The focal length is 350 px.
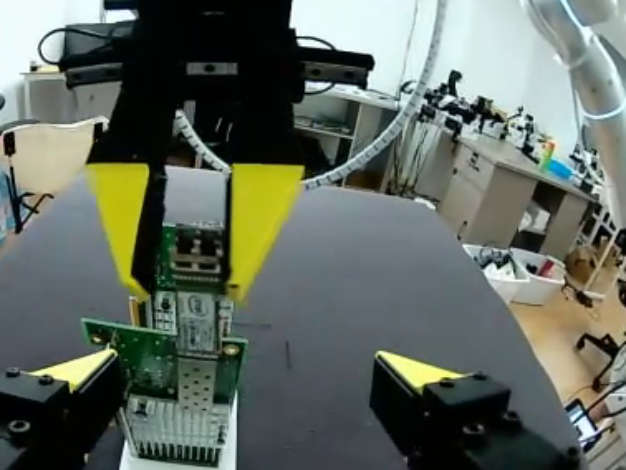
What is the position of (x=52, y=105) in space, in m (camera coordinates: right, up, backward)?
(-2.215, 1.160, -2.249)

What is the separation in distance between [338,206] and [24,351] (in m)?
0.521

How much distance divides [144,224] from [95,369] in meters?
0.055

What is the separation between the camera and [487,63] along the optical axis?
2563mm

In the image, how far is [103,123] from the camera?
1.162m

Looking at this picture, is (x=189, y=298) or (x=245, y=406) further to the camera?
(x=245, y=406)

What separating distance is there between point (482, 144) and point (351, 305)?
1.969 meters

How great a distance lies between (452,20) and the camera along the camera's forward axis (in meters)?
2.421

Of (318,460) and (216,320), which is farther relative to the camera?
(318,460)

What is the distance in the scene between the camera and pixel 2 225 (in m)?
1.219

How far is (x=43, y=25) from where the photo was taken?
1.826 m

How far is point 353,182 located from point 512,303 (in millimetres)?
1666

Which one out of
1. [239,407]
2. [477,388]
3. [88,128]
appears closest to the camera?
[477,388]

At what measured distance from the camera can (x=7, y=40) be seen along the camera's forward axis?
1.470 metres

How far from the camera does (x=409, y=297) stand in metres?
0.431

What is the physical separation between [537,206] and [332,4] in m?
2.173

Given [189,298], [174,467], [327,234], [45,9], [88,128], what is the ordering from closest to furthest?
[189,298] < [174,467] < [327,234] < [88,128] < [45,9]

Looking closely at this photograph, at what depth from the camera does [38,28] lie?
1779 mm

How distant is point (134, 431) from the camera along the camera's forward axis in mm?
146

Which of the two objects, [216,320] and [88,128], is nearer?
[216,320]

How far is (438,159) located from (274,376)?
7.537ft

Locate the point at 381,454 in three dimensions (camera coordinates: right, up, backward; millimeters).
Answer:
(64, -176, -240)

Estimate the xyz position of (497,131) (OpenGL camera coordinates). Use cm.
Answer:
(157.8, 82.8, -253.2)
